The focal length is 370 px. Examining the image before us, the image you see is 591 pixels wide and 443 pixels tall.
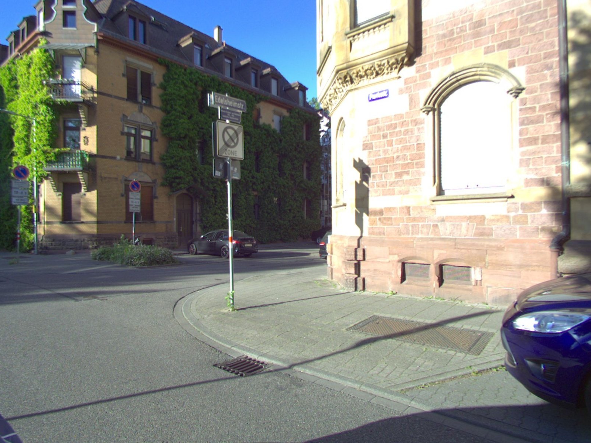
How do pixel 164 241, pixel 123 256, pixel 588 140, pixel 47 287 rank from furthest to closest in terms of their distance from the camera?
pixel 164 241, pixel 123 256, pixel 47 287, pixel 588 140

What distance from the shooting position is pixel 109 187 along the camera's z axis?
19.6 m

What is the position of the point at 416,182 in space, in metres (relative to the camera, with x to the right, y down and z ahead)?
(2.31, -0.72, 7.22)

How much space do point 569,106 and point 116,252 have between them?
16.5 metres

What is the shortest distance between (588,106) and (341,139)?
495cm

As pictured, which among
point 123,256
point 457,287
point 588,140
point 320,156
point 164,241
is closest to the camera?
point 588,140

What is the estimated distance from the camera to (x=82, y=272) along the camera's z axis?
43.9 feet

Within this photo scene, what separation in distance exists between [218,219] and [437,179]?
19603mm

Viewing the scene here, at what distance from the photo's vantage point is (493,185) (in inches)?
261

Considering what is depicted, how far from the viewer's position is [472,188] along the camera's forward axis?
271 inches

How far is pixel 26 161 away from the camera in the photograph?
751 inches

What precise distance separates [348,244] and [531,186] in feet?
11.0

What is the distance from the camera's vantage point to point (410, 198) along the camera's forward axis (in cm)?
726

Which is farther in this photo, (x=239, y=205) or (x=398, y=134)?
(x=239, y=205)

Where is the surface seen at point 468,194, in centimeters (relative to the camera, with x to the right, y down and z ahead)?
(309, -47, 681)

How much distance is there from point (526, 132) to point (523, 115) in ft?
0.90

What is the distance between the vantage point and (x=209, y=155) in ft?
81.1

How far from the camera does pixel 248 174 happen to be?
89.3 ft

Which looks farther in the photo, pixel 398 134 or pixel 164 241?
pixel 164 241

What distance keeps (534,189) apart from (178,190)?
19632 mm

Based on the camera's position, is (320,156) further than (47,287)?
Yes

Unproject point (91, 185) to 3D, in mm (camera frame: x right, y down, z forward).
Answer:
(-10928, -1866, 19048)

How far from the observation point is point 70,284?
9.79m
